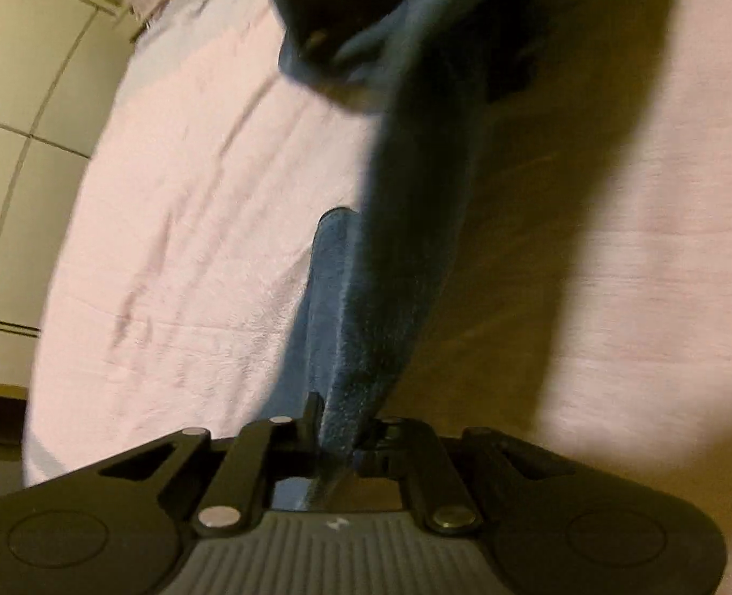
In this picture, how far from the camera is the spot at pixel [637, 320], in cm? 12.6 cm
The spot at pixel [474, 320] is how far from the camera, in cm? 16.6 cm
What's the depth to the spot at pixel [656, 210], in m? 0.126 m
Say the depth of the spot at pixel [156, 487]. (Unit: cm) 6.4 cm
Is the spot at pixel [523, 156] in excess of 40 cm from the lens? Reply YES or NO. NO
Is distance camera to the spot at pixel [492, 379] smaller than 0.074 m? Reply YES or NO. NO
